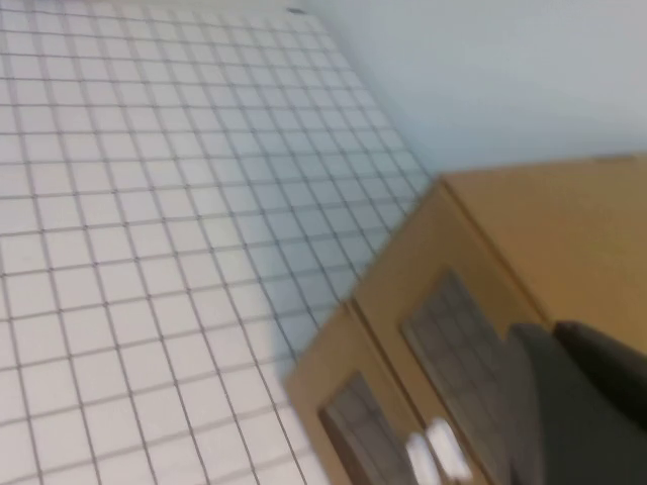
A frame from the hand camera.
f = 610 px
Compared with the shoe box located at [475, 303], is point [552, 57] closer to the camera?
nope
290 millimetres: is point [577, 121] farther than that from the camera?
yep
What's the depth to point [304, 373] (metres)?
approx. 0.548 metres
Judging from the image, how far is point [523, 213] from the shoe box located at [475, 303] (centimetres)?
approx. 6.1 centimetres
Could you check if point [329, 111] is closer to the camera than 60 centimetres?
nope
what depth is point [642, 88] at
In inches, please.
approx. 24.2 inches
